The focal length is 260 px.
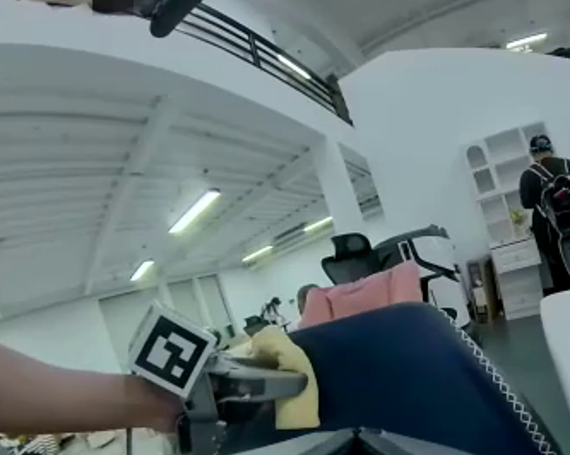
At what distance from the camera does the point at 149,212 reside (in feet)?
11.904

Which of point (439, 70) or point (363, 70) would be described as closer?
point (439, 70)

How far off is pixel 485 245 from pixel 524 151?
3.698 feet

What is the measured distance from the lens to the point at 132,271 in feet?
16.656

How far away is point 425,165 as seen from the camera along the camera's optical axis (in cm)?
282.1

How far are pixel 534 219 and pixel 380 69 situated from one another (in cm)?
286.6

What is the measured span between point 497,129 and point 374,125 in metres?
1.539

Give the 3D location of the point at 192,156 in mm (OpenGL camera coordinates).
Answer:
(-984, 765, -2886)

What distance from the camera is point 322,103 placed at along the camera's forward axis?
3.537 metres

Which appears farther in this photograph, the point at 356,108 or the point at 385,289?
the point at 356,108

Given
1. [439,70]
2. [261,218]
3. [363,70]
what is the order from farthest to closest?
[261,218] > [363,70] > [439,70]

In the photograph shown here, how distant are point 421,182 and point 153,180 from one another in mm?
3054

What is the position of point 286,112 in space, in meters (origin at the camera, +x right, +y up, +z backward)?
(-0.015, 1.030, -2.373)

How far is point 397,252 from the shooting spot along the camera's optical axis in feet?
5.982

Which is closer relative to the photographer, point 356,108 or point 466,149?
point 466,149

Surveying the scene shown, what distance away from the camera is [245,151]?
10.235 feet

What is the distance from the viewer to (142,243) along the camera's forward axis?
173.59 inches

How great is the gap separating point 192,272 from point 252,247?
1.533 metres

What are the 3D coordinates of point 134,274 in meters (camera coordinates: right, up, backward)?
(-2.865, -0.741, -4.794)

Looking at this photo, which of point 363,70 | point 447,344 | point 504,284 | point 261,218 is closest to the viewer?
point 447,344

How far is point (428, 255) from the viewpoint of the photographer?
1.721 metres

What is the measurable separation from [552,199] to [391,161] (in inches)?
79.27

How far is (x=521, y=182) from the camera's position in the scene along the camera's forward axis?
1.583m
